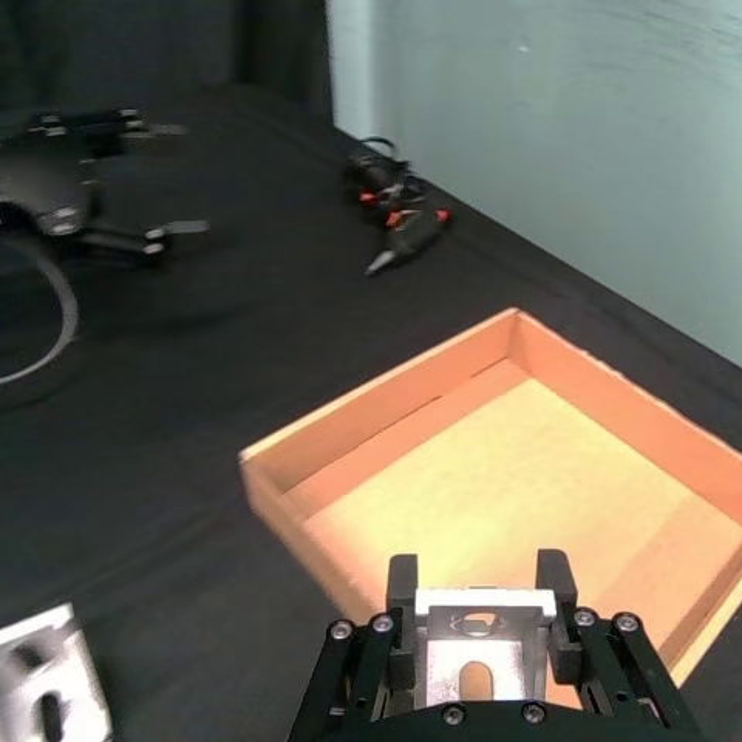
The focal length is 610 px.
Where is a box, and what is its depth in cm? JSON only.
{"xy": [503, 447], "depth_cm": 36.0}
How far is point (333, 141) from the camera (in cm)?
66.2
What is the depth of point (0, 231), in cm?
30.6
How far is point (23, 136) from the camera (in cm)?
31.3
